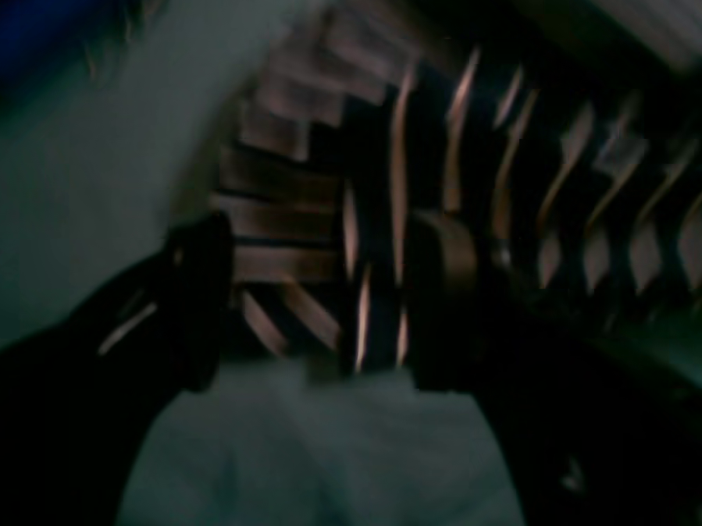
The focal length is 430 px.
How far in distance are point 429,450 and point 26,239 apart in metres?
0.251

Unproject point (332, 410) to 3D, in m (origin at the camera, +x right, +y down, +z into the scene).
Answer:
(-0.011, 0.084, 0.237)

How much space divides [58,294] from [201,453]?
115 mm

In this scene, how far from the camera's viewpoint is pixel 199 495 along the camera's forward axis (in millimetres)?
220

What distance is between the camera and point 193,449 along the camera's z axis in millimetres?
222

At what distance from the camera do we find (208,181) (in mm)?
235

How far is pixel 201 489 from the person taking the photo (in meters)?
0.221

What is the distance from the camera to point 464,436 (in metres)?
0.246

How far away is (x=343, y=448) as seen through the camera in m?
0.235

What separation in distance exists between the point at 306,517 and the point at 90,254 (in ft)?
0.611

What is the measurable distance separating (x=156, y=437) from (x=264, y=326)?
0.082 meters

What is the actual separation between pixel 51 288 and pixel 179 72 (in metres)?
0.139

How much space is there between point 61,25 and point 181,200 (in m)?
0.113

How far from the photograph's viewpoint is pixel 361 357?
23.4 centimetres

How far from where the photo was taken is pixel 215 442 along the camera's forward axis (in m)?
0.224

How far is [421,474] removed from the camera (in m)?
0.240

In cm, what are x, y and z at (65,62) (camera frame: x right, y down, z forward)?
(-16.0, -11.2, 22.9)

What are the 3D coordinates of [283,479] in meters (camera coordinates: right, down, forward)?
(-0.037, 0.120, 0.228)
